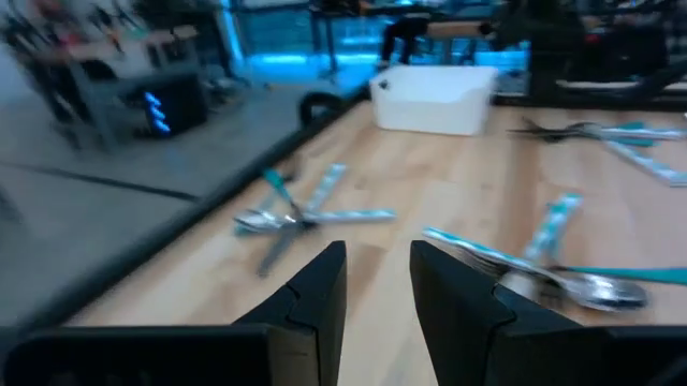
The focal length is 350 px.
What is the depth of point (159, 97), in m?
3.193
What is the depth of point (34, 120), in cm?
393.7
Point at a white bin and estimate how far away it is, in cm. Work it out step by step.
Pixel: (413, 105)
Edge pixels: (372, 99), (488, 101)
Apparent span = √((488 - 372)² + (101 - 99)²) = 116 px
Real span ≈ 18.8 cm
Distance from the camera = focal length · real span / apparent span = 350 · 18.8 / 116 = 56.7 cm
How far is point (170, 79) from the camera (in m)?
3.243
